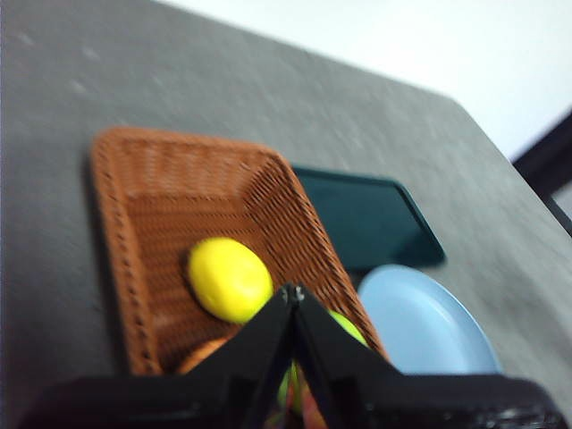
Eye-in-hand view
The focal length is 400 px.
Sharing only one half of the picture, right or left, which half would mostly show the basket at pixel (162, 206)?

left

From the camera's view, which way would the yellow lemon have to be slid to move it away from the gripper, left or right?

left

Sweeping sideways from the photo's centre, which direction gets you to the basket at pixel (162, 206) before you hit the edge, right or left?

left

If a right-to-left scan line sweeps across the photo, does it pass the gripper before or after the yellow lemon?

before

